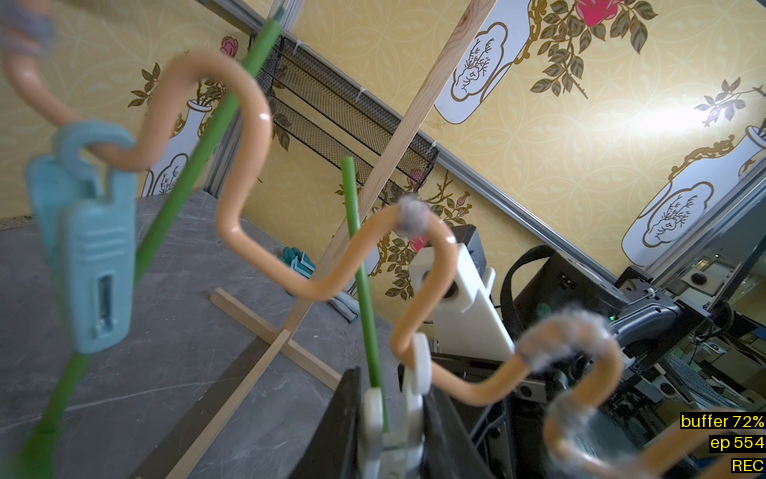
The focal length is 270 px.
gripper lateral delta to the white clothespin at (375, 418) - Left 0.3 cm.
